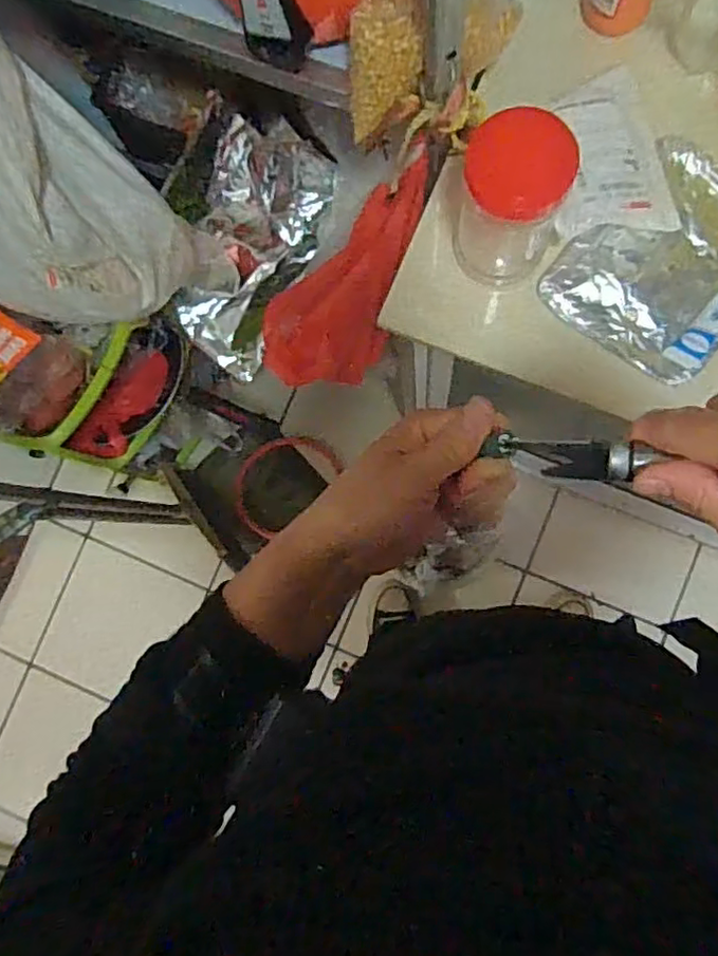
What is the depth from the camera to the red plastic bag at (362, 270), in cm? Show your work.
Edges: (429, 176), (263, 360)
Physical size parallel to the image plane ≈ 30.8 cm
Size in the image = sqrt((429 - 263)^2 + (360 - 176)^2) = 248 px
Focal length ≈ 650 px
Depth = focal length * physical size / size in the image = 650 * 30.8 / 248 = 80.7 cm
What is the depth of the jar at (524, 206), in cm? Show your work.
Edges: (540, 107), (475, 280)
Physical size parallel to the image plane ≈ 16.6 cm
Size in the image = sqrt((540 - 475)^2 + (280 - 107)^2) = 185 px
Depth = focal length * physical size / size in the image = 650 * 16.6 / 185 = 58.3 cm
